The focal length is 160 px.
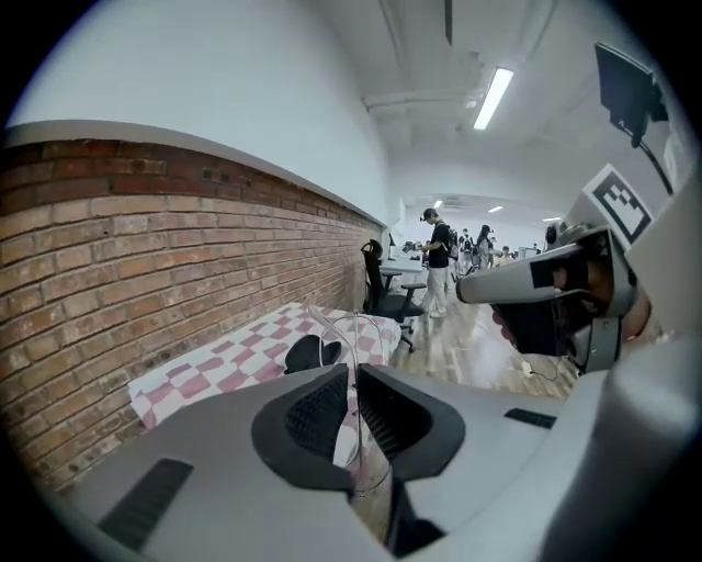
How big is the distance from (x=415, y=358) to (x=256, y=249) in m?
1.659

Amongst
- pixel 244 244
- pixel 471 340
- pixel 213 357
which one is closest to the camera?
pixel 213 357

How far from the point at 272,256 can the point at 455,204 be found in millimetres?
5883

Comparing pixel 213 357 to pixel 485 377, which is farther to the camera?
pixel 485 377

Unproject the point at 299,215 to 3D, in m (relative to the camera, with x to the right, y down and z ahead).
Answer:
(-0.319, -0.417, 0.957)

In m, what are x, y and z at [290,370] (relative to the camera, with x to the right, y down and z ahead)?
(-0.164, 0.234, 0.397)

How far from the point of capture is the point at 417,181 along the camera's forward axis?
2822 mm

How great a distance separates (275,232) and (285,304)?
1.313 ft

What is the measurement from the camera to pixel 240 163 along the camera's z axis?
490mm

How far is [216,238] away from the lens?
0.511m

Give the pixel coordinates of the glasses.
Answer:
(352, 326)

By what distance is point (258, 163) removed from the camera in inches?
20.25

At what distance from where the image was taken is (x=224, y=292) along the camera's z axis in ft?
1.851

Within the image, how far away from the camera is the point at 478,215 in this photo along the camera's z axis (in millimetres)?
4386

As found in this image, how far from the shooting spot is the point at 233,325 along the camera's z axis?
60.4 centimetres

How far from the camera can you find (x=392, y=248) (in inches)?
126.03

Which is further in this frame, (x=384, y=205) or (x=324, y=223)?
(x=384, y=205)

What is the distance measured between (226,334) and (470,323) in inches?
109.55
